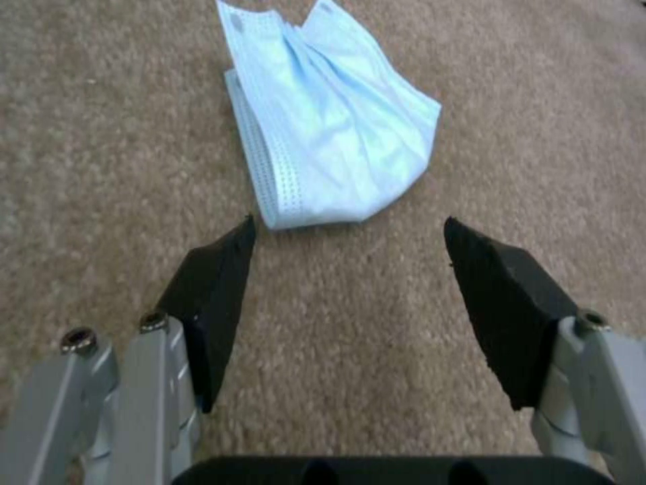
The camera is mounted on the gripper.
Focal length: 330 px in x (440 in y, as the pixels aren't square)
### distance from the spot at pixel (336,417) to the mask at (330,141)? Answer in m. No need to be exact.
0.09 m

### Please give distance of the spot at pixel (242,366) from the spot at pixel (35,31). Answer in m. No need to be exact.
0.14 m

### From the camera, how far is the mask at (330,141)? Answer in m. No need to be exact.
0.14 m

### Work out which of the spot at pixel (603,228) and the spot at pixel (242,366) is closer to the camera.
the spot at pixel (242,366)

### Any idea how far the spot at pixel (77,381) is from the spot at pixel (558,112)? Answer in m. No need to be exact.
0.38 m

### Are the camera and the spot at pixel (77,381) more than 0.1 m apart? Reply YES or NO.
NO

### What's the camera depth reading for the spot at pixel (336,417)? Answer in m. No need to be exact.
0.12 m

